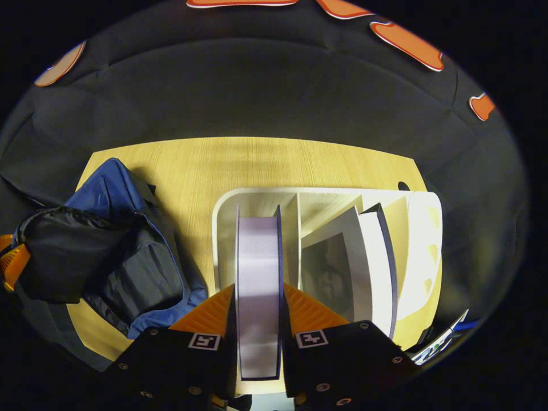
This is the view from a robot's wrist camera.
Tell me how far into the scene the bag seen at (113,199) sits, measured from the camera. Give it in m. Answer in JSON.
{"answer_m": 0.246}

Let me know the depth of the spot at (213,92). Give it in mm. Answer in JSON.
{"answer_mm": 271}

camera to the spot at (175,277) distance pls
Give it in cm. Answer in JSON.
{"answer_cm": 27.4}

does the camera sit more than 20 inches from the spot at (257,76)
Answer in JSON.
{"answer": false}

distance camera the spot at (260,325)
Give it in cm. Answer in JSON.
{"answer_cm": 10.5}

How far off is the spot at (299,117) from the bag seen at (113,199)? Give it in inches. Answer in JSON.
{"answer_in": 16.9}

